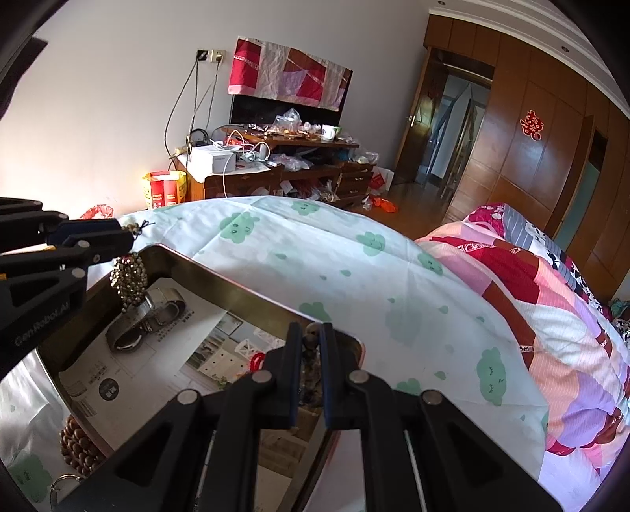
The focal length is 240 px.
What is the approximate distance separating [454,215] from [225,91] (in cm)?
268.2

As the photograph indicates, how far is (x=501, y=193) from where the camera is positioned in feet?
6.295

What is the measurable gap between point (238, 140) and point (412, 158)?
8.904 ft

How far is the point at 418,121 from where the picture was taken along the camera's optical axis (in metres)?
2.465

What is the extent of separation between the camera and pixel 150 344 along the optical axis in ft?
0.507

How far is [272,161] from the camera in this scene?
1.190 m

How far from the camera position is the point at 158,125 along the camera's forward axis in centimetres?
94.1

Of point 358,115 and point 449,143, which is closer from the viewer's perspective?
point 358,115

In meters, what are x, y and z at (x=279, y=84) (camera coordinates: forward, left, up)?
(1.103, 0.164, 1.069)

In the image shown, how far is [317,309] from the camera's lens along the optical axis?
22.7cm

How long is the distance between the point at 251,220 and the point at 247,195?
0.940 meters

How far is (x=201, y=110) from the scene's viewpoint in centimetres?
105.2

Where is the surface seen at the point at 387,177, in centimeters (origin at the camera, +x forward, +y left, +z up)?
(247.6, -89.5, 102.1)

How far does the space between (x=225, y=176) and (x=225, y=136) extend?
18.11 inches

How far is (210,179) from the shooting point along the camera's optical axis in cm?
93.4

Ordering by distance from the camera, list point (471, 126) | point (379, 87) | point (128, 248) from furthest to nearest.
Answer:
point (471, 126)
point (379, 87)
point (128, 248)

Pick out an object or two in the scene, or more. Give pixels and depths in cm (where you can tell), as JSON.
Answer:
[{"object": "brown bead bracelet", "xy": [76, 447]}, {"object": "cloth", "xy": [354, 271], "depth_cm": 27.8}, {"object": "wristwatch", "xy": [145, 319], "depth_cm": 15.4}, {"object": "patchwork quilt", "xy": [551, 307]}, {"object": "metal tin box", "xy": [220, 289], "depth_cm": 18.2}]

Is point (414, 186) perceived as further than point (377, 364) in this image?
Yes
